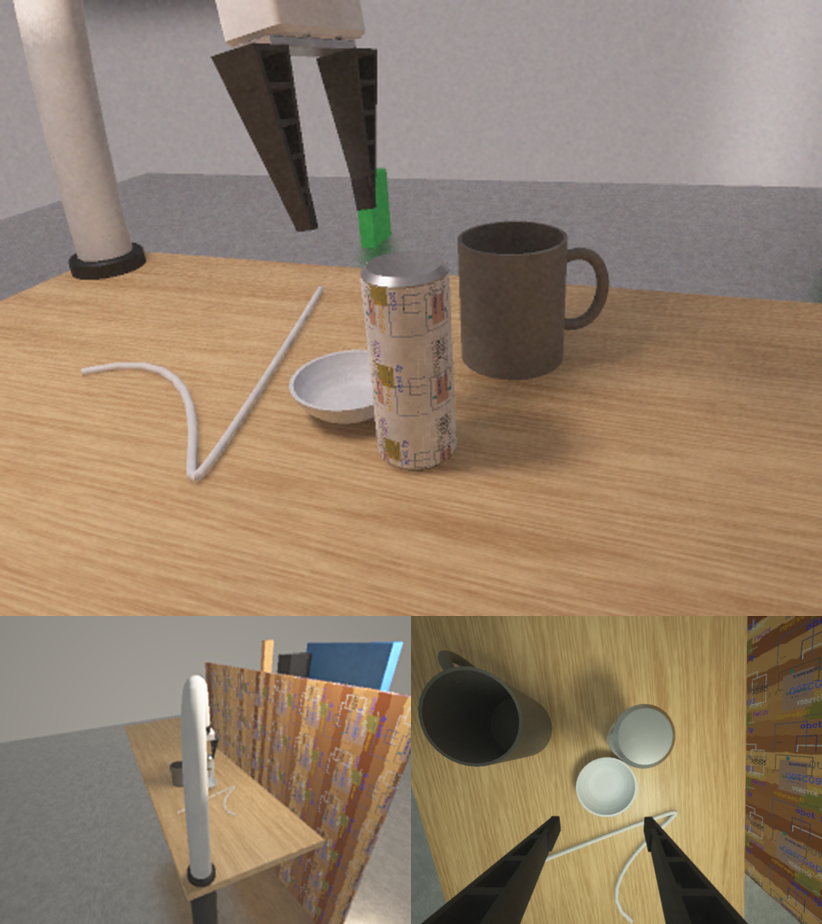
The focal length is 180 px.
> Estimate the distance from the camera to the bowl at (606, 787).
0.286 metres.
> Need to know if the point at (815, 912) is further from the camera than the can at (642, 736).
Yes.
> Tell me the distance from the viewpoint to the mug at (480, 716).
0.233 metres.
